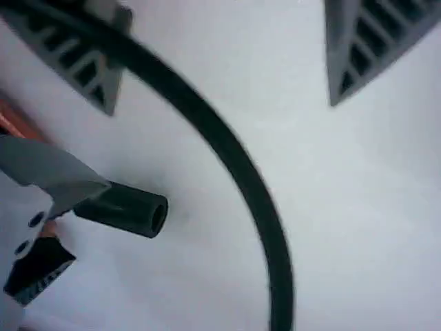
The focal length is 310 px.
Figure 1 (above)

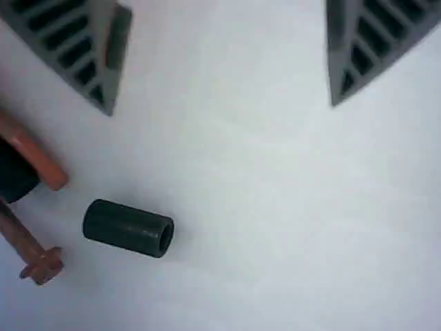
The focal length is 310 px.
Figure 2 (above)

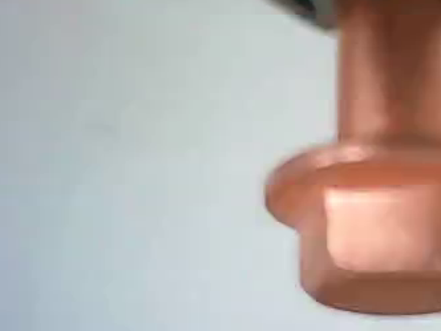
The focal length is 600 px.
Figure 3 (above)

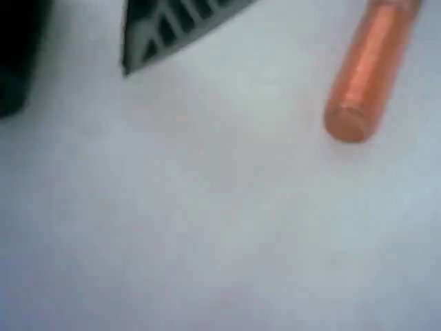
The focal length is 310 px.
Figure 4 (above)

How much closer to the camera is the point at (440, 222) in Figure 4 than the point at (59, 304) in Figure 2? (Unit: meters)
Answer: 0.056 meters
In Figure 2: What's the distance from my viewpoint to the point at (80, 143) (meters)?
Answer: About 0.210 meters
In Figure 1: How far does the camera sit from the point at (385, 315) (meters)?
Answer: About 0.250 meters
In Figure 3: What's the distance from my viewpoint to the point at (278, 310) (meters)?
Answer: About 0.206 meters
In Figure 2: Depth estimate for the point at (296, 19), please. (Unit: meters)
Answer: About 0.209 meters
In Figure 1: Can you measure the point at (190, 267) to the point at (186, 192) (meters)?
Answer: About 0.053 meters
